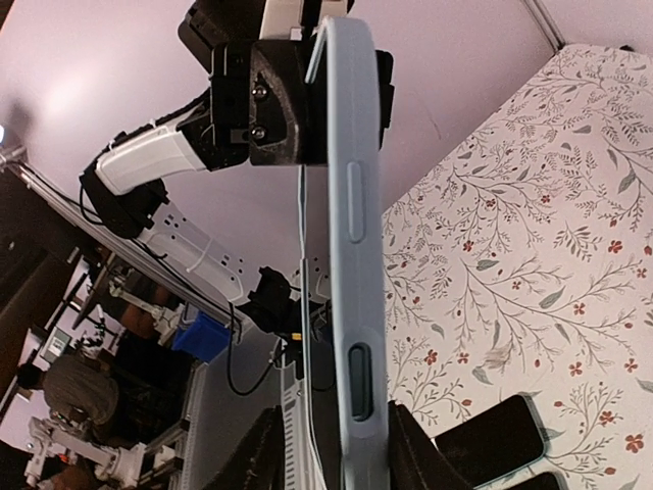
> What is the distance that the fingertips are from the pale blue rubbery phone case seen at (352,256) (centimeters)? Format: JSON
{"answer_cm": 5.3}
